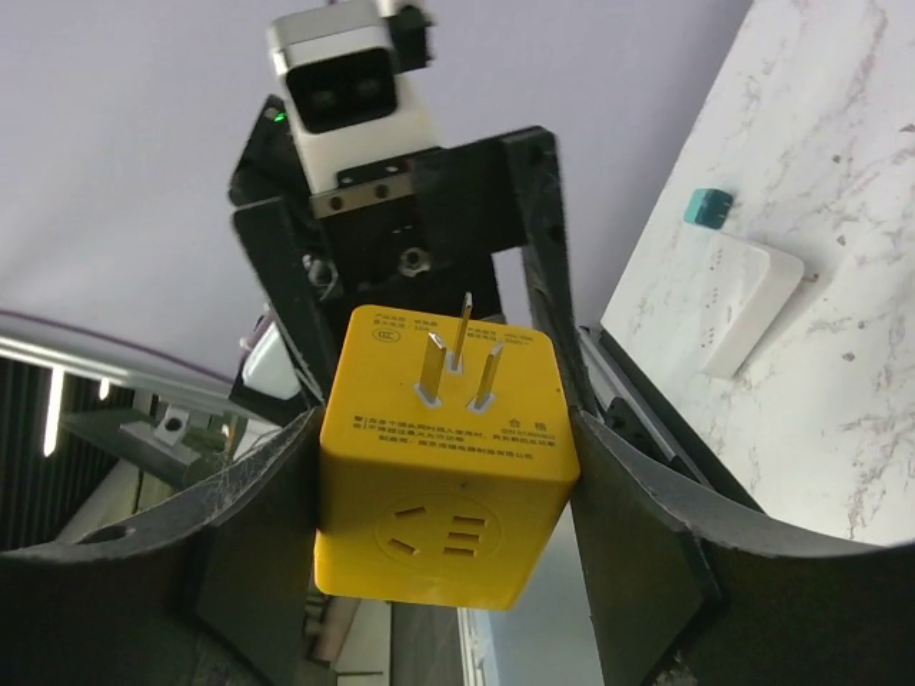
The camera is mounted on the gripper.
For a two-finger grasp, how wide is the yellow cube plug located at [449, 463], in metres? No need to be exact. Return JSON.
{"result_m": 0.06}

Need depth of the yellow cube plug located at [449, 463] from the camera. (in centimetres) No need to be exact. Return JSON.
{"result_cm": 12}

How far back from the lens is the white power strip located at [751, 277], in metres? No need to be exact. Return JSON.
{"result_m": 0.48}

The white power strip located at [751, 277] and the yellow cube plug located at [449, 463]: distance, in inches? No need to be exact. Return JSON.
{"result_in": 18}

